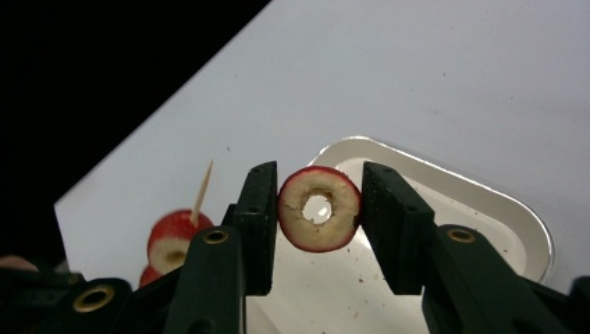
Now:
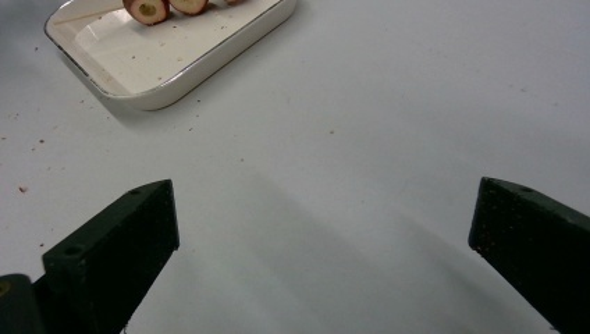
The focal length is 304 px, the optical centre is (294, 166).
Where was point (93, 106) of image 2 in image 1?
out of view
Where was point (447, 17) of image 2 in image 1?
out of view
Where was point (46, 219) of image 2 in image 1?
out of view
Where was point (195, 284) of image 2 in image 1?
out of view
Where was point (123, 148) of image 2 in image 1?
out of view
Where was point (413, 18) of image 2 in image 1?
out of view
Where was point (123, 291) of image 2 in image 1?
on the gripper
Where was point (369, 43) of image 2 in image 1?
out of view
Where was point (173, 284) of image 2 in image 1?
out of view
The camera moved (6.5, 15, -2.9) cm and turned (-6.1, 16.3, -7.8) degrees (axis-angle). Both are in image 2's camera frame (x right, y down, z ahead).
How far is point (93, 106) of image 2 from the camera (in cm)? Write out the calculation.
In image 1: out of view, so can't triangulate
Depth by eye ≈ 19.0 cm
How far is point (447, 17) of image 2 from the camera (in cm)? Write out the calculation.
In image 1: out of view, so can't triangulate
Depth by eye ≈ 18.4 cm
